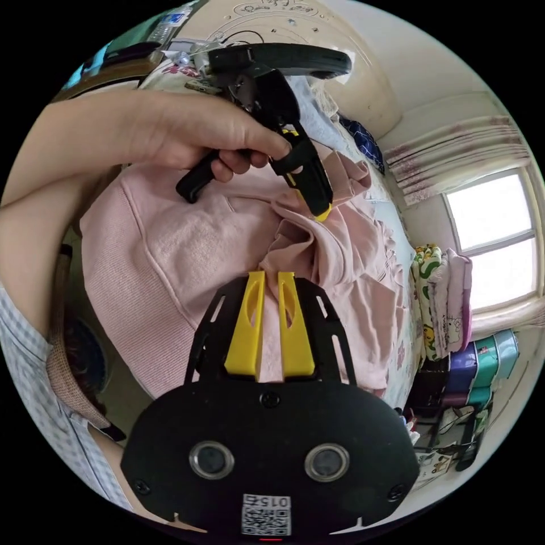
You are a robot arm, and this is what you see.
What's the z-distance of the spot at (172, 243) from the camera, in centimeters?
13.3
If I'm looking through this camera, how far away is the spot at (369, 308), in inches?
12.5
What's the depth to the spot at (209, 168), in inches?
5.0
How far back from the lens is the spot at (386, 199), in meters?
0.909
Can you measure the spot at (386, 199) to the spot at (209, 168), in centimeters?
127.1
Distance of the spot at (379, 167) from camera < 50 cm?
no
